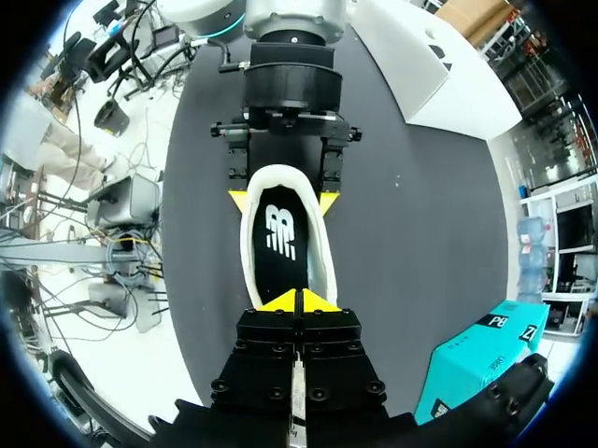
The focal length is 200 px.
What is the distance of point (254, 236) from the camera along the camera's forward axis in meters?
0.204

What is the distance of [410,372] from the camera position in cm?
22.6

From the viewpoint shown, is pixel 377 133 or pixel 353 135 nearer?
pixel 353 135

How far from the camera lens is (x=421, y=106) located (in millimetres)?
230

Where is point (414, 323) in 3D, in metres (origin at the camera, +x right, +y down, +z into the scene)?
(0.177, 0.161, 0.240)

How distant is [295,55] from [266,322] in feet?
0.583

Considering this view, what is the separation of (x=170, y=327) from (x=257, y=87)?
4.120ft

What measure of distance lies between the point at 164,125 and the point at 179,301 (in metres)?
1.397

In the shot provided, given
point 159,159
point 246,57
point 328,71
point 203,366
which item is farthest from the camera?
point 159,159

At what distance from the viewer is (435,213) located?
0.872 feet

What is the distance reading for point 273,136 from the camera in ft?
0.861

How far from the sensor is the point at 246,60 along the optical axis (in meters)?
0.286

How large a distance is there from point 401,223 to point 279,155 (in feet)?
0.645

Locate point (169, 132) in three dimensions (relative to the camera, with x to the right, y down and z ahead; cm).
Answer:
(-90.1, -60.7, 104.8)

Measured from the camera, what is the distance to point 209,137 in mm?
259

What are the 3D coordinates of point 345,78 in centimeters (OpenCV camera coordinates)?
(8.2, -26.0, 29.1)

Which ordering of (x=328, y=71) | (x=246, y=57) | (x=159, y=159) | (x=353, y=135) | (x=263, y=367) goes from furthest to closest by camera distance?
(x=159, y=159) > (x=246, y=57) > (x=353, y=135) > (x=328, y=71) > (x=263, y=367)

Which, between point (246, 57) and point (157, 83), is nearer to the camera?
point (246, 57)

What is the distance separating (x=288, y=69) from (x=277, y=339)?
137mm

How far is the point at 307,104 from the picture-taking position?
0.097m

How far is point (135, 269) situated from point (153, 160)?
0.723m

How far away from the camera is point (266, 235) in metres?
0.207

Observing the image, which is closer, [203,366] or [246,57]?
[203,366]
